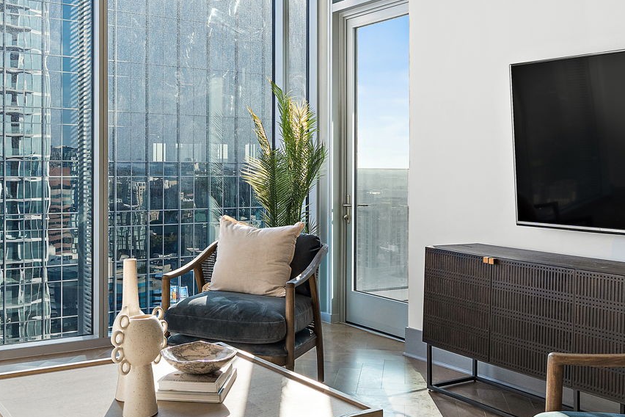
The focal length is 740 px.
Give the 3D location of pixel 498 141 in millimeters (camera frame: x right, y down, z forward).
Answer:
(964, -354, 3926)

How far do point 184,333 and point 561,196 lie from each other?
1927 mm

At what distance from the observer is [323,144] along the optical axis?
5314 mm

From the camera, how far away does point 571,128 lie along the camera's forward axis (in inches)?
139

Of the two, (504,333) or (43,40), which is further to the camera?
(43,40)

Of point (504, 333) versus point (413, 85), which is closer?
point (504, 333)

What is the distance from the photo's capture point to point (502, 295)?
3.45 metres

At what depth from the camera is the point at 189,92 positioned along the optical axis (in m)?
4.90

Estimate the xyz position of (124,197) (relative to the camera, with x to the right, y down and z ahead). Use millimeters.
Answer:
(-1216, -69, 4649)

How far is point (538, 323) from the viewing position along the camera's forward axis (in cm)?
329

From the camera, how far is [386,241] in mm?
5033

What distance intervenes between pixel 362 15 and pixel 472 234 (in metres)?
1.92

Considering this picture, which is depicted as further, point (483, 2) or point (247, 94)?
point (247, 94)

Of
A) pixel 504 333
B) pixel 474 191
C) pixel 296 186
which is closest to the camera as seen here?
pixel 504 333

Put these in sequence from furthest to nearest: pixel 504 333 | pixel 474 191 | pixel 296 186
1. pixel 296 186
2. pixel 474 191
3. pixel 504 333

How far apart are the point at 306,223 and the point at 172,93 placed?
134cm

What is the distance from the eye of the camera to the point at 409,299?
4537 millimetres

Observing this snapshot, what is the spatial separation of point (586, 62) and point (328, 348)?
7.46 ft

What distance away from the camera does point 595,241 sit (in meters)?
3.52

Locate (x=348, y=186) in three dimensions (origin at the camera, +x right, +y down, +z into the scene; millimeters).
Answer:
(248, -162, 5302)

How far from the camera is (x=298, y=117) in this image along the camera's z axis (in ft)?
16.2

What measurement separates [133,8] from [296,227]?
1.84m

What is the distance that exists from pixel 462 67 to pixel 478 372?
1660 millimetres
